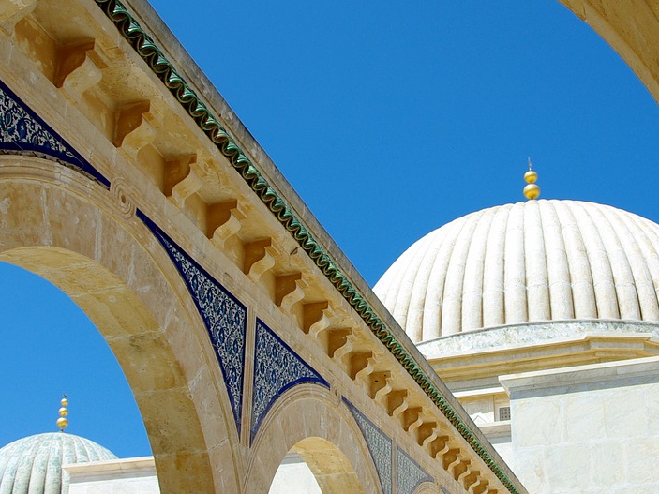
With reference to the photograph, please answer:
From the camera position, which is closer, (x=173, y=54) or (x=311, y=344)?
(x=173, y=54)

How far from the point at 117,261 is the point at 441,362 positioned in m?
14.4

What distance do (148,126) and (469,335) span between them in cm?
1481

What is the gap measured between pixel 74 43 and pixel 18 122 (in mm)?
540

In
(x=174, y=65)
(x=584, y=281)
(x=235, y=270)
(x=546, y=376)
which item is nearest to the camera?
(x=174, y=65)

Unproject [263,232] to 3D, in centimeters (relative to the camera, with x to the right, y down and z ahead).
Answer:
(-39, -9, 652)

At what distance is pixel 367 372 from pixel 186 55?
149 inches

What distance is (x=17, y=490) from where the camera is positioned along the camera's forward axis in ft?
75.4

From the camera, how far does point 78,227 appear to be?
15.5 feet

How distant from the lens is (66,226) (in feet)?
15.2

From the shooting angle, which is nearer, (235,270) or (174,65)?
(174,65)

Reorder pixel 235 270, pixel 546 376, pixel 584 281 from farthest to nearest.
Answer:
pixel 584 281
pixel 546 376
pixel 235 270

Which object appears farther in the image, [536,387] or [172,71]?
[536,387]

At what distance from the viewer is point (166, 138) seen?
550cm

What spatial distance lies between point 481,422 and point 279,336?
11110 millimetres

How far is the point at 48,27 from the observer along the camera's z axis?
4.63 m

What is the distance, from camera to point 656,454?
1490 centimetres

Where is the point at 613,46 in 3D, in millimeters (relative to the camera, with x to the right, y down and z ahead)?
(579, -409, 2198)

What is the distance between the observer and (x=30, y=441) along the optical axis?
24563 mm

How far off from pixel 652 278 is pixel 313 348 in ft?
46.0

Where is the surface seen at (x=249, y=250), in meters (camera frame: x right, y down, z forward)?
(-0.48, 0.02, 6.59)

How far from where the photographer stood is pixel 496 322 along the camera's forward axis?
19.6 m

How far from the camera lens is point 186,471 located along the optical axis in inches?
224
